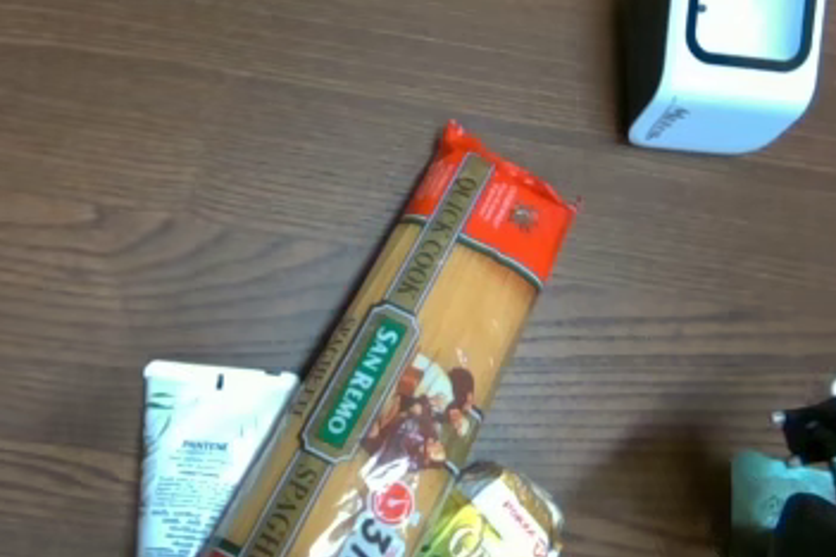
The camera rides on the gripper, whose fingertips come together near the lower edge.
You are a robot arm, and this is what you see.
<question>the move, not forward, that aims the claw at the yellow-green packet seen at (487, 555)?</question>
<answer>Right 6.0 cm and down 19.5 cm.</answer>
<question>Along the line the hand is pointing, how far ahead of the fingertips does the yellow-green packet seen at (487, 555) lie?</question>
<answer>18.0 cm.</answer>
